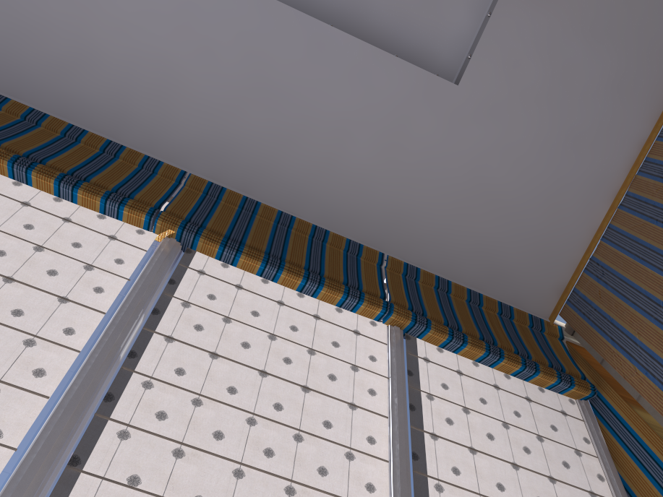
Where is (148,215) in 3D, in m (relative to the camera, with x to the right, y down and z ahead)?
(-1.08, -0.19, 3.82)

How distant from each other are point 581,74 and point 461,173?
3.56 feet

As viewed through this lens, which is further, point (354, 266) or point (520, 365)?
point (354, 266)

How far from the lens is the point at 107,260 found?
3542 mm

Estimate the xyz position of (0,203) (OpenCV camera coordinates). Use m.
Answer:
(-1.82, -0.25, 3.57)

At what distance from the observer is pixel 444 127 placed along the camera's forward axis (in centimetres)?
459

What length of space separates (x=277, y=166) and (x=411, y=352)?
1.65m

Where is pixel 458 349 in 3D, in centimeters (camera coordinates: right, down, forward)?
(83, 66, 415)

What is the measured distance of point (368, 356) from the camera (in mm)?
3784

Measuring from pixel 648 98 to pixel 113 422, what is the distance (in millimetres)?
4130

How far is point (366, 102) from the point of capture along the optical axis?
4.53 meters

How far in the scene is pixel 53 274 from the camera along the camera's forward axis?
3.27 metres

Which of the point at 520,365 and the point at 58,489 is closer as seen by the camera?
the point at 58,489

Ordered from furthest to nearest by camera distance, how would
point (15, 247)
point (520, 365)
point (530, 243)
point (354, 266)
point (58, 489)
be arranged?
point (530, 243) → point (354, 266) → point (520, 365) → point (15, 247) → point (58, 489)

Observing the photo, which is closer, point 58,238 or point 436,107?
point 58,238

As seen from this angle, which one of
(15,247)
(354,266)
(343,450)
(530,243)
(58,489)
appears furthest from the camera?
(530,243)

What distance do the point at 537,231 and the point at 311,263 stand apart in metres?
1.81

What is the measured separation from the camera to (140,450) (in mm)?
2631

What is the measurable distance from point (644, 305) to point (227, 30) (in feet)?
10.7

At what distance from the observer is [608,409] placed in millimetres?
4119

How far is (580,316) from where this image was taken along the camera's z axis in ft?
15.2

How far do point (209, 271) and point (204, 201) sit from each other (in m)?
0.72

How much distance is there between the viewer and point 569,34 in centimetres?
444
